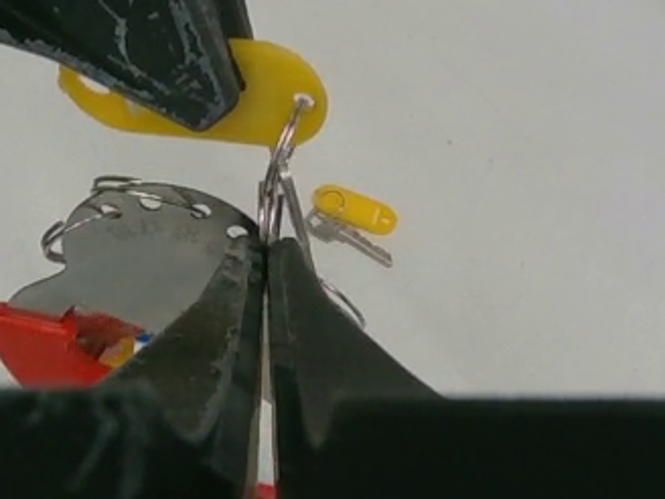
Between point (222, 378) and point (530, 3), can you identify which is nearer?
point (222, 378)

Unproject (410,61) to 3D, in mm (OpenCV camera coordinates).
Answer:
(52, -127, 527)

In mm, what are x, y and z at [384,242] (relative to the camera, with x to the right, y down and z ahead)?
(27, -5, 437)

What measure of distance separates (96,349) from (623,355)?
325mm

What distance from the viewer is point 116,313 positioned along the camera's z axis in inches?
6.56

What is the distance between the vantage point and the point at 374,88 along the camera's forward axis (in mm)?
506

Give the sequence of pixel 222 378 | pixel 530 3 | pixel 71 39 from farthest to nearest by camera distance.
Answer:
pixel 530 3 → pixel 71 39 → pixel 222 378

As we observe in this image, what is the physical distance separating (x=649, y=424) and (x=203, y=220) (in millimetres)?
123

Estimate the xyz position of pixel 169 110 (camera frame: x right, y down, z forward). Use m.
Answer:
(-0.027, -0.023, 0.127)

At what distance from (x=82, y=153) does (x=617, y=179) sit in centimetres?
32.5

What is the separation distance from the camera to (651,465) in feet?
0.113

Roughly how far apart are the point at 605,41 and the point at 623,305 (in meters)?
0.233

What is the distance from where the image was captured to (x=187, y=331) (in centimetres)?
9.7

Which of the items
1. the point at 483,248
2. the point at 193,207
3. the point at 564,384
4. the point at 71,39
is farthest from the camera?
the point at 483,248

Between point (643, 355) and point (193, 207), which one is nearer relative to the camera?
point (193, 207)

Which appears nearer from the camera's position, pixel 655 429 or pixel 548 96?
pixel 655 429

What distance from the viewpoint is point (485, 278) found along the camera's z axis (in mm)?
438

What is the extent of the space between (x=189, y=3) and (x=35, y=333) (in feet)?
0.316

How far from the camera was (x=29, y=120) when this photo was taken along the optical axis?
43.3cm

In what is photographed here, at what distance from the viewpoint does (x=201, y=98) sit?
0.405ft

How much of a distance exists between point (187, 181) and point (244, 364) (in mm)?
351

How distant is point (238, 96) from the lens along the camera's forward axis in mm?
125

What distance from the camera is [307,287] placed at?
0.380 ft
